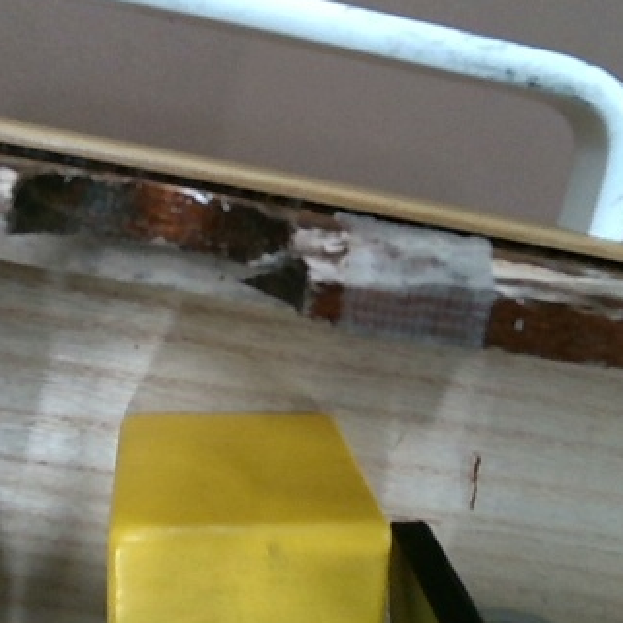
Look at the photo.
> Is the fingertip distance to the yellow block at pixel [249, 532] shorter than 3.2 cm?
No
